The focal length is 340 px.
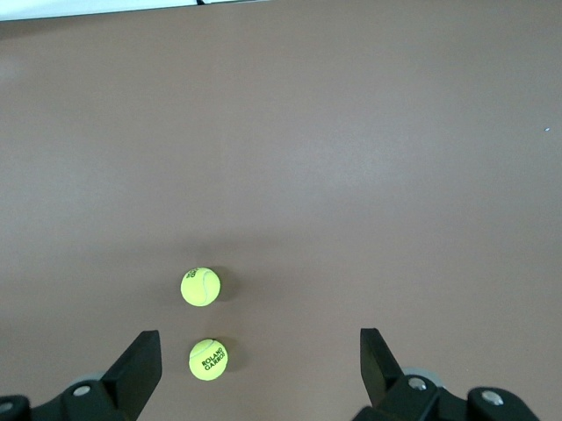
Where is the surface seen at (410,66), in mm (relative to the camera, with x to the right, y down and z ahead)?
(226, -259, 599)

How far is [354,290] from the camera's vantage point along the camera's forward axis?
0.626m

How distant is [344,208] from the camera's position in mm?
618

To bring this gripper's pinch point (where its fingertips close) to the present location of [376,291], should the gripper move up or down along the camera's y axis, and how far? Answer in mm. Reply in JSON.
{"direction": "down", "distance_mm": 87}

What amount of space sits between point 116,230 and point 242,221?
0.241m

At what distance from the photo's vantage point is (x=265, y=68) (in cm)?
61.0

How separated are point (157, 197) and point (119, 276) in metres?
0.169

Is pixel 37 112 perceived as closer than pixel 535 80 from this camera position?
No

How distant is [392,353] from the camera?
24.76 inches

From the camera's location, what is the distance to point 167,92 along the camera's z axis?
0.620m

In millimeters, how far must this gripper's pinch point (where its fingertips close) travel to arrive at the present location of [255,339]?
511

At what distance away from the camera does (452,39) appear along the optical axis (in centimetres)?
59.3

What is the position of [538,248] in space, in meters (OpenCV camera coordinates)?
(0.462, 0.067, 0.607)

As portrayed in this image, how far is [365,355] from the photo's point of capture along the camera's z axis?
0.461 ft

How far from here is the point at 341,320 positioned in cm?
63.0

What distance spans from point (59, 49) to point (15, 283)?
0.453m

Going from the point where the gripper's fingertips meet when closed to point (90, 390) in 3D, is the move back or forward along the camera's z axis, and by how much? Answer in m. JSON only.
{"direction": "back", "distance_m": 0.060}

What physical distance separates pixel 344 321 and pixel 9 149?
0.710 meters

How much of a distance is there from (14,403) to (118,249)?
590 millimetres

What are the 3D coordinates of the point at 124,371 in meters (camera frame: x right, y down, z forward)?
(-0.054, 0.055, 0.115)

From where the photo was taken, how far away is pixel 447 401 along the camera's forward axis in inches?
4.02

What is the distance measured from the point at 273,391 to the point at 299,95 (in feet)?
1.823

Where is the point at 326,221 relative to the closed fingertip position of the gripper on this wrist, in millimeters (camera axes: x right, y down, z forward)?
(89, -42, 457)
